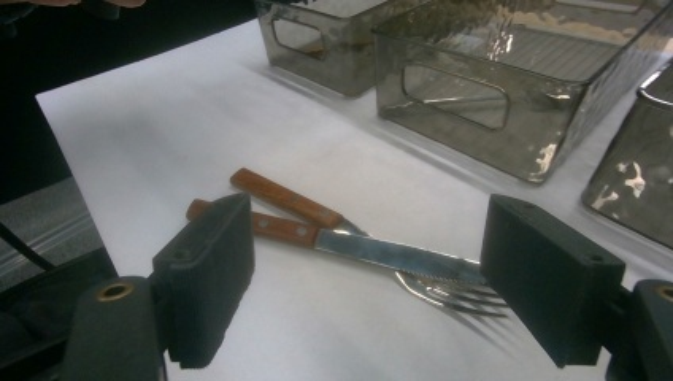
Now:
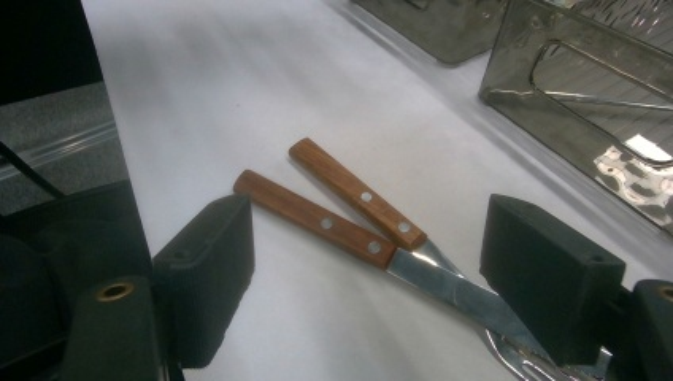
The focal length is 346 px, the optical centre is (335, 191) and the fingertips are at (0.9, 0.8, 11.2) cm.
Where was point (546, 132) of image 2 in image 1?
[430, 129]
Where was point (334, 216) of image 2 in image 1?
[268, 217]
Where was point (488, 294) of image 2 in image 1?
[392, 245]
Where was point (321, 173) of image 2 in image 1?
[256, 190]
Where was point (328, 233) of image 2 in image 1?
[265, 230]
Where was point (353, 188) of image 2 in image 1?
[282, 194]
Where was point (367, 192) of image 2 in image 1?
[294, 196]
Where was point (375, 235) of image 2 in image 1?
[301, 224]
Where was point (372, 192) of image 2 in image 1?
[297, 195]
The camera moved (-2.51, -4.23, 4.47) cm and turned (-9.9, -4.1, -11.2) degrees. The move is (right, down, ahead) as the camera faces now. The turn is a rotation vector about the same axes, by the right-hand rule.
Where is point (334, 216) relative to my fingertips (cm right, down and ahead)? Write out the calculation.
Same point in image 1: (268, 217)
Lens distortion: small
With the camera's turn undone = (268, 217) rotated by (9.9, 4.1, 11.2) degrees = (295, 146)
Parallax in y = 146 − 216 = -70 px
Pixels from centre = 146 − 191 = -45 px
Depth = (focal length × move down − pixels from centre × move ahead) ÷ parallax = (346 × (-4.23) − (-45) × 4.47) ÷ (-70) = (-1463.58 − (-201.15)) ÷ (-70) = -1262.43 ÷ (-70) = 18.0 cm
Right of the camera = (x − centre x) × depth ÷ focal length = (334 − 335) × 18.0 ÷ 346 = -0.1 cm
Down from the camera = (y − centre y) × depth ÷ focal length = (216 − 191) × 18.0 ÷ 346 = 1.3 cm
From the fingertips = (right, down, depth) − fingertips = (-0.1, 1.3, 18.0) − (0.9, 0.8, 11.2) = (-1.0, 0.5, 6.8) cm
Would the fingertips close on that exact spot? no
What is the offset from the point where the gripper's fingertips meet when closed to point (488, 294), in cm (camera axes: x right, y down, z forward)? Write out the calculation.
Same point in image 1: (392, 245)
Lens distortion: small
With the camera's turn undone = (392, 245) rotated by (9.9, 4.1, 11.2) degrees = (411, 198)
Parallax in y = 198 − 294 = -96 px
Pixels from centre = 198 − 191 = 7 px
Depth = (focal length × move down − pixels from centre × move ahead) ÷ parallax = (346 × (-4.23) − 7 × 4.47) ÷ (-96) = (-1463.58 − 31.29) ÷ (-96) = -1494.87 ÷ (-96) = 15.6 cm
Right of the camera = (x − centre x) × depth ÷ focal length = (488 − 335) × 15.6 ÷ 346 = 6.9 cm
Down from the camera = (y − centre y) × depth ÷ focal length = (294 − 191) × 15.6 ÷ 346 = 4.6 cm
From the fingertips = (right, down, depth) − fingertips = (6.9, 4.6, 15.6) − (0.9, 0.8, 11.2) = (6.0, 3.8, 4.4) cm
Would the fingertips close on that exact spot? no
